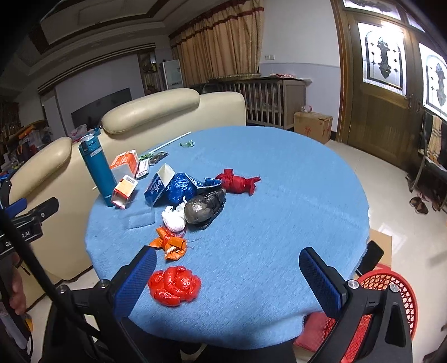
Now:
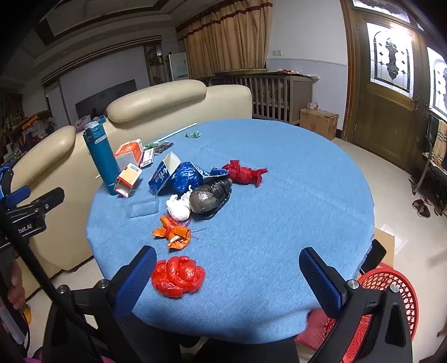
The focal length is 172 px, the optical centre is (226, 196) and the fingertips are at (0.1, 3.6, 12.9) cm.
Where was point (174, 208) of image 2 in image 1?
[169, 219]
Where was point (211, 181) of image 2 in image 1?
[205, 192]
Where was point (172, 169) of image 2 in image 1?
[167, 180]
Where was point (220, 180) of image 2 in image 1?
[213, 191]
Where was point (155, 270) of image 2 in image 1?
[152, 280]
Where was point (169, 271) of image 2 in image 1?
[166, 281]
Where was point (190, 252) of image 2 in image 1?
[186, 262]
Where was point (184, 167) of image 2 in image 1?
[178, 178]
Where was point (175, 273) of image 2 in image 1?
[172, 283]
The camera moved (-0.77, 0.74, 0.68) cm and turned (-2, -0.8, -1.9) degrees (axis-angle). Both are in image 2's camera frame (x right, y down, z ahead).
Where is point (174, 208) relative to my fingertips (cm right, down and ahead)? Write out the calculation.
Same point in image 1: (169, 219)
Lens distortion: small
Without the rotation = (169, 219) rotated by (2, 0.8, 1.9) degrees = (171, 211)
Shift in x = 171 - 174 = -3 px, too small to triangulate
Depth ~ 30.4 cm
Right of the camera ~ -9.5 cm
Down from the camera ~ 2.1 cm
Offset = (right, down, depth) - fingertips = (-9.5, 2.1, 30.4) - (0.1, 3.6, 12.9) = (-9.6, -1.5, 17.5) cm
Is that point where the fingertips would close? no
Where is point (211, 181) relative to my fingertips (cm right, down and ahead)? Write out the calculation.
Same point in image 1: (205, 192)
Lens distortion: small
Without the rotation = (205, 192) rotated by (2, 0.8, 1.9) degrees = (208, 185)
Shift in y = 185 - 181 = 4 px, too small to triangulate
Depth ~ 33.4 cm
Right of the camera = (x - centre x) * depth / focal length = (211 - 226) * 33.4 / 172 = -2.9 cm
Down from the camera = (y - centre y) * depth / focal length = (181 - 196) * 33.4 / 172 = -2.9 cm
Offset = (right, down, depth) - fingertips = (-2.9, -2.9, 33.4) - (0.1, 3.6, 12.9) = (-3.0, -6.5, 20.5) cm
Is that point where the fingertips would close? no
